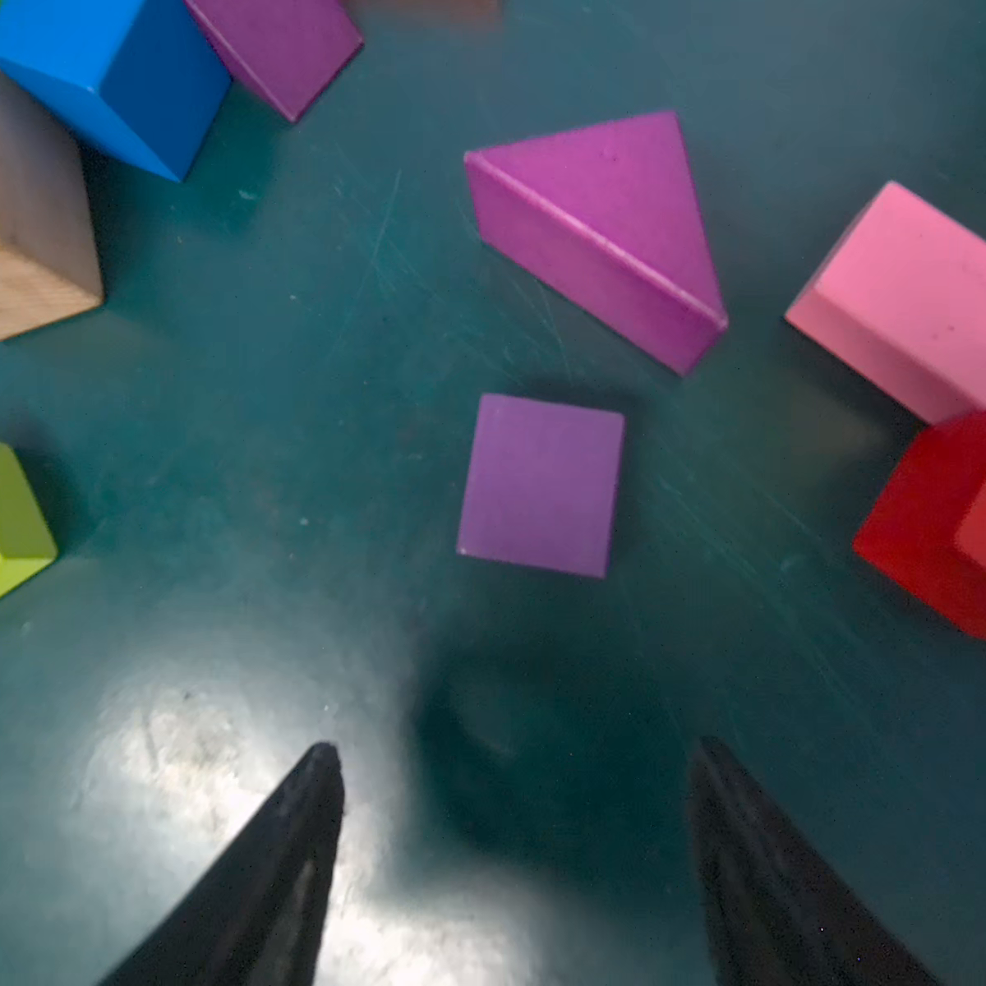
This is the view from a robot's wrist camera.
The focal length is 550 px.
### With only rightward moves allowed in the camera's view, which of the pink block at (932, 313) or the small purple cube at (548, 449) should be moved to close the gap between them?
The small purple cube.

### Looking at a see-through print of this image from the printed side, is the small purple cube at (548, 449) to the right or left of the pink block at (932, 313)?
Left.

